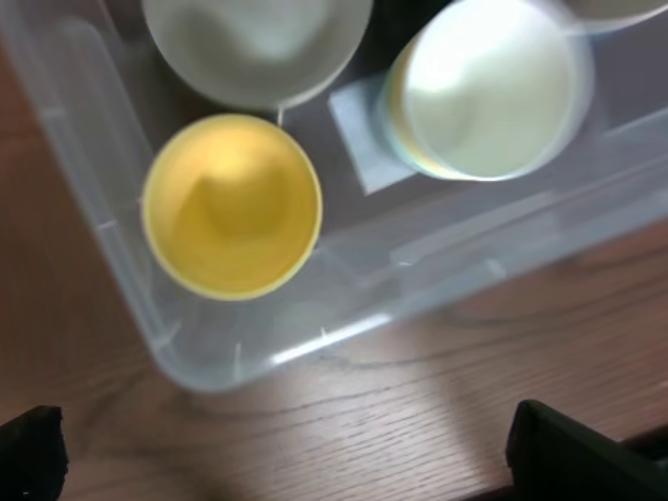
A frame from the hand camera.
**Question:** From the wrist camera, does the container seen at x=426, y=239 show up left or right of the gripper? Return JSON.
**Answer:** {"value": "right"}

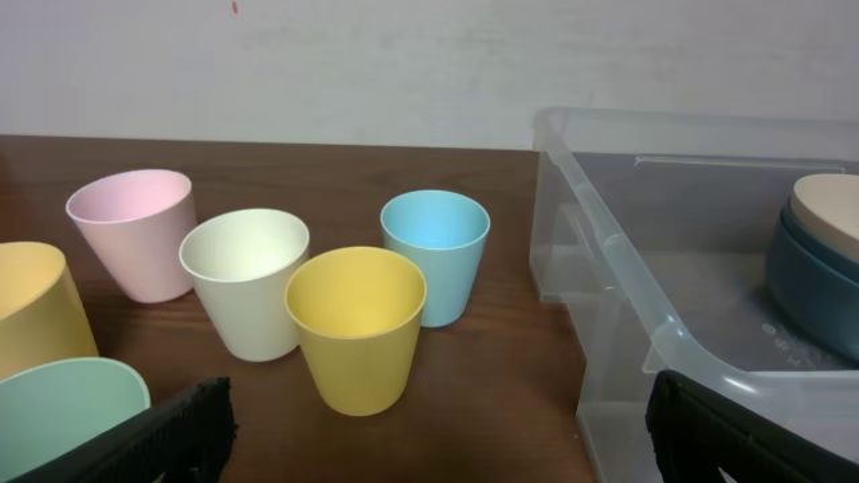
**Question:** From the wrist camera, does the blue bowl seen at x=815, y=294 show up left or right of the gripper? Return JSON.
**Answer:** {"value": "right"}

